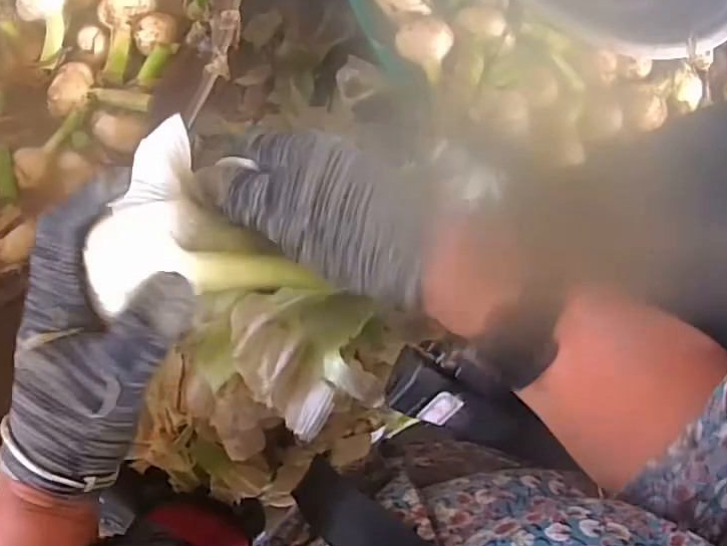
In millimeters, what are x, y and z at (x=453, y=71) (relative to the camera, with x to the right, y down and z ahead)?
(82, -170, 504)

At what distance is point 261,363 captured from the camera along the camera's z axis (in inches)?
17.87

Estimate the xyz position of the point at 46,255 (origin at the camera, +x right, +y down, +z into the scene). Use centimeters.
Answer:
(-13.8, -1.0, 24.6)

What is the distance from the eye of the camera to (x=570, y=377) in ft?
0.892

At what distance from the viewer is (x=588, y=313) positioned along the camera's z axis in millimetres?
262

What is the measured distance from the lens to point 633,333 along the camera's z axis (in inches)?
10.25

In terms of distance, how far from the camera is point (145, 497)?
59.2 cm

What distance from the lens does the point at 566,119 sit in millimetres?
515

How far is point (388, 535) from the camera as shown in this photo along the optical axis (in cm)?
27.4

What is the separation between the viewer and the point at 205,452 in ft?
1.892

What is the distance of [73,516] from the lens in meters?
0.238
